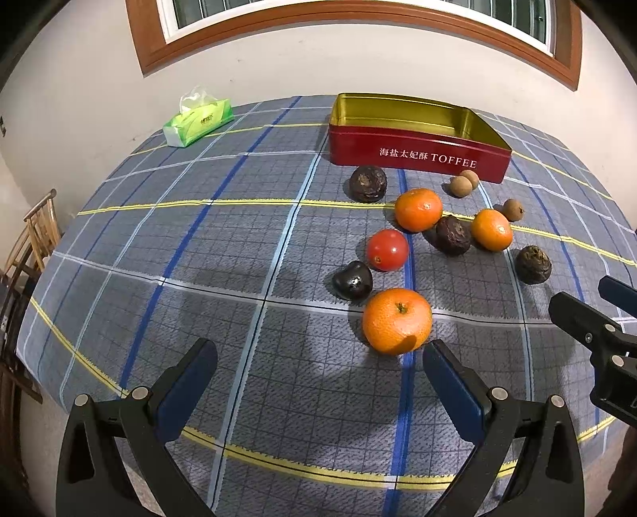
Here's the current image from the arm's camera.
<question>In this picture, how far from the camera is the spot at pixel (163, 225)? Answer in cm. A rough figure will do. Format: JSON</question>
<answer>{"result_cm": 24}</answer>
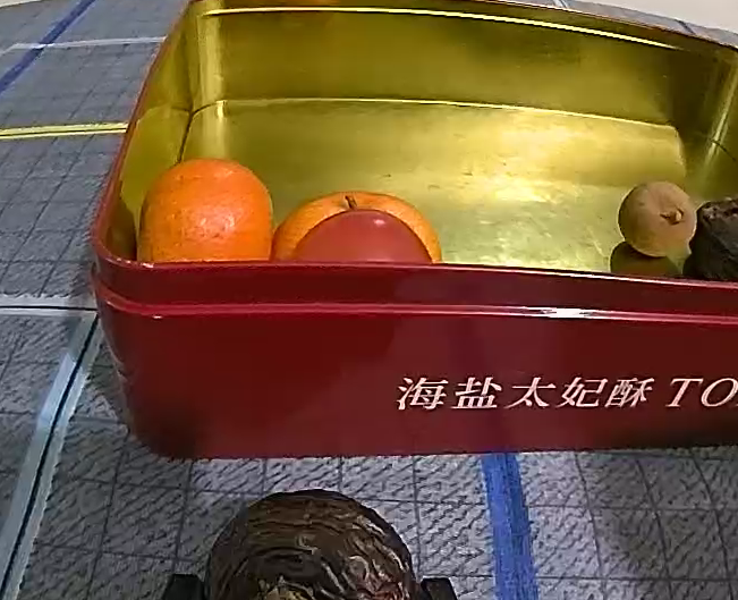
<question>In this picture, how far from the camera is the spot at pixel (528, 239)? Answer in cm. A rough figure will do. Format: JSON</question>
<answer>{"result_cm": 22}</answer>
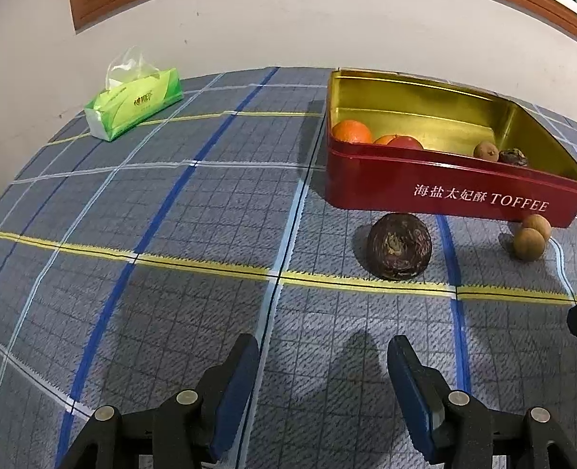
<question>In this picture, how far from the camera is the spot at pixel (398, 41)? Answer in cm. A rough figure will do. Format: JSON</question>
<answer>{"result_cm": 51}</answer>
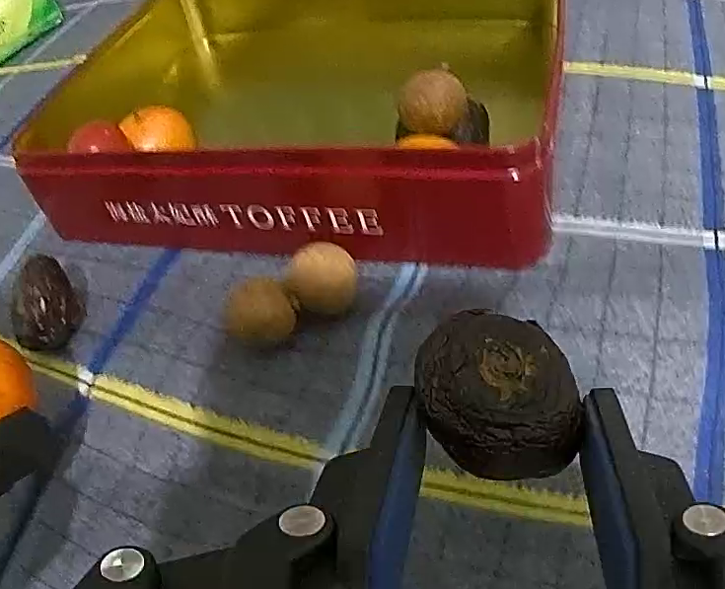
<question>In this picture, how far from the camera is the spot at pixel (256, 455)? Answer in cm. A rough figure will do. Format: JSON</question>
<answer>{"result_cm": 18}</answer>
